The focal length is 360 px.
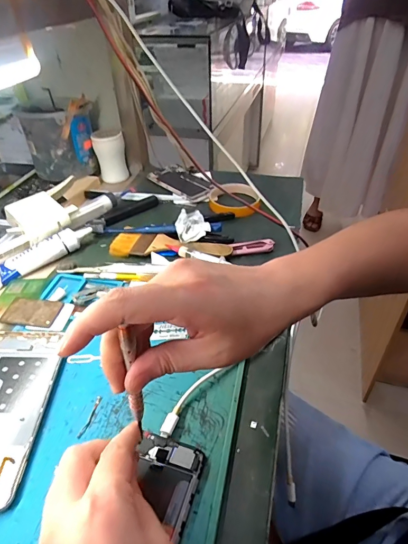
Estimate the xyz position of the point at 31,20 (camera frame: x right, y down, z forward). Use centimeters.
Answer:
(-17.5, -25.5, 37.1)

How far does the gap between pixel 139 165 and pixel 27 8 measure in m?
0.334

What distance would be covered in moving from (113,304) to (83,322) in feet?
0.061

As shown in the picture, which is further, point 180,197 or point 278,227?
point 180,197

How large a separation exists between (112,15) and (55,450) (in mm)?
482

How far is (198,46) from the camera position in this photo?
1.081 meters

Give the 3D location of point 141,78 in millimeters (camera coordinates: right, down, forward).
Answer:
(-88, -275, 519)

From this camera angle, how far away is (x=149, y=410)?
1.026 feet

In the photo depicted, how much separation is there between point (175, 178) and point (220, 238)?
0.714ft

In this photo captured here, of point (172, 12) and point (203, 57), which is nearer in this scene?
point (203, 57)

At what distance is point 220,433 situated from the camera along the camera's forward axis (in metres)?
0.293

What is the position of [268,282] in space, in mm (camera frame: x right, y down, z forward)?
(42, 7, 239)

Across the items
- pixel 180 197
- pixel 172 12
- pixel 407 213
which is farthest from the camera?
pixel 172 12

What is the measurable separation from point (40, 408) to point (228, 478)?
0.557ft

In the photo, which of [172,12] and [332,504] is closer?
[332,504]

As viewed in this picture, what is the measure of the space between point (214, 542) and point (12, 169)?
724 millimetres

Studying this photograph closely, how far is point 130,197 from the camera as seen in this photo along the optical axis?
60.4cm

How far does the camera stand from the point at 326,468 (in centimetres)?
50.5

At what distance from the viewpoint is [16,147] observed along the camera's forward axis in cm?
69.5

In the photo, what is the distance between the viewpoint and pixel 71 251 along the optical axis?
48.9 cm

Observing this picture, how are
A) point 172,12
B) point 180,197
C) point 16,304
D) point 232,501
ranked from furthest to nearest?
1. point 172,12
2. point 180,197
3. point 16,304
4. point 232,501

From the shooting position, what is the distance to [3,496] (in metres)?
0.258

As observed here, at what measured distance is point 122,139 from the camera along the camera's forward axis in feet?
2.083
